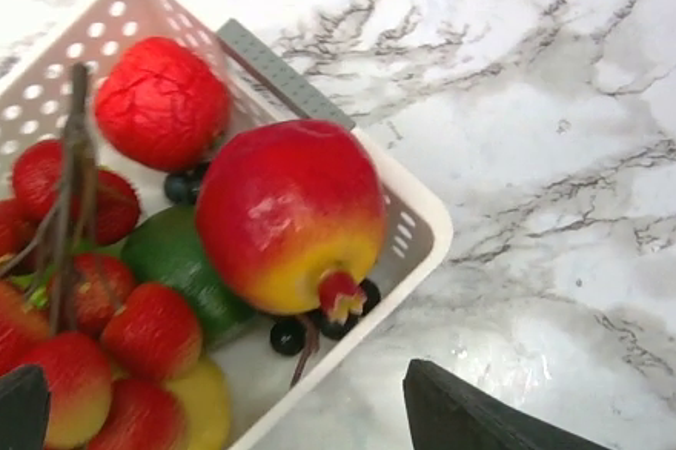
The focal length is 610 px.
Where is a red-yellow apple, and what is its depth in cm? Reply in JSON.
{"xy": [289, 214], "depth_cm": 21.1}
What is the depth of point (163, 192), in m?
0.347
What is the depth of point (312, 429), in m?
0.315
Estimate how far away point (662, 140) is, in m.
0.306
